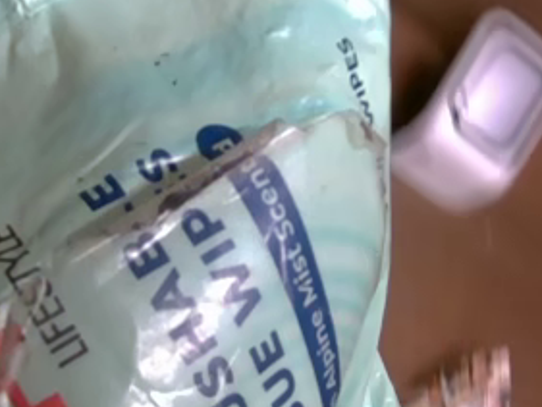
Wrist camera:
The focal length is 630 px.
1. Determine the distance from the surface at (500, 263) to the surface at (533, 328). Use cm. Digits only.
7.0
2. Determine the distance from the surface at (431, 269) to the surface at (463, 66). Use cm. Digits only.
16.9
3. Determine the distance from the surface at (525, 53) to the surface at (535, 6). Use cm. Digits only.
4.9
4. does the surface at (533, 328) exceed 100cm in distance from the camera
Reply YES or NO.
NO
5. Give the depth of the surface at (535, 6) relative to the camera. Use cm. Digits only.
55.3
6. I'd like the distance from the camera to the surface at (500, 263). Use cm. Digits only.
60.2
